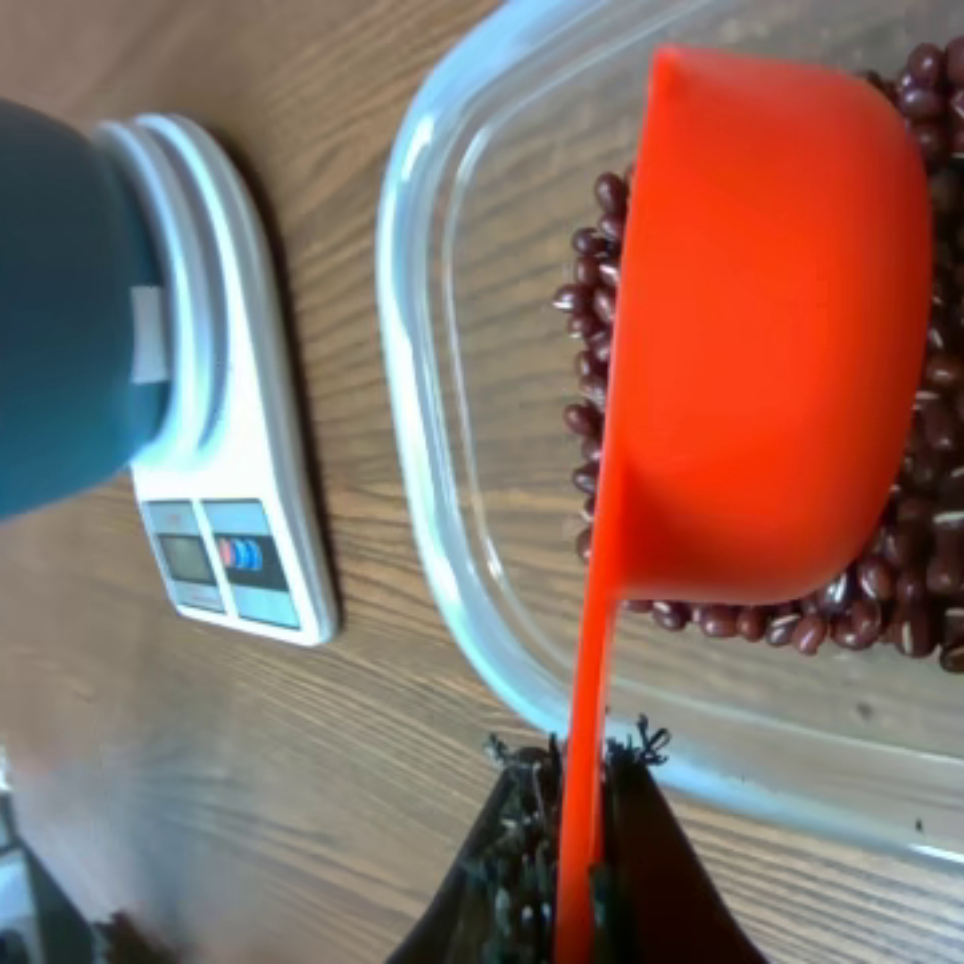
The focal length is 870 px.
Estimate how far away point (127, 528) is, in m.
0.528
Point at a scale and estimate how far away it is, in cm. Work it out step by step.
Pixel: (220, 472)
Edge pixels: (153, 116), (252, 632)
Size in the image = sqrt((252 - 153)^2 + (632 - 116)^2) = 525 px
Physical size ≈ 21.3 cm
Distance = focal length * physical size / size in the image = 870 * 21.3 / 525 = 35.3 cm
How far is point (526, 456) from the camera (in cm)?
25.3
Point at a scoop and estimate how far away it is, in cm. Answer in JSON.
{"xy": [775, 293], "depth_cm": 9.1}
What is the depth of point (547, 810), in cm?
7.6
